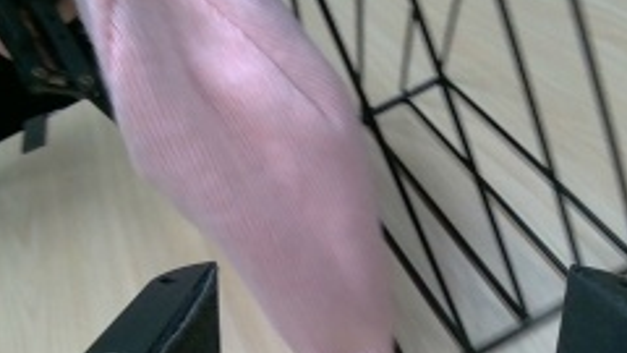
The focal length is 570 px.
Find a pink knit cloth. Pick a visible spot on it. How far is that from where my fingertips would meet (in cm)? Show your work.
Where the fingertips would meet: pixel (378, 291), depth ≈ 11.2 cm
Pink knit cloth: pixel (239, 126), depth ≈ 17.4 cm
Ahead = object depth − fingertip depth = 17.4 − 11.2 = 6.2 cm
Right of the fingertips ≈ -3.8 cm
Down from the fingertips ≈ -4.7 cm
Straight-line distance = √(ahead² + right² + down²) = √(6.2² + (-3.8)² + (-4.7)²) = 8.7 cm
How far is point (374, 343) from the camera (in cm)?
23.2
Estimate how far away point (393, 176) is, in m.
0.349
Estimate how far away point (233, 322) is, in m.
0.320
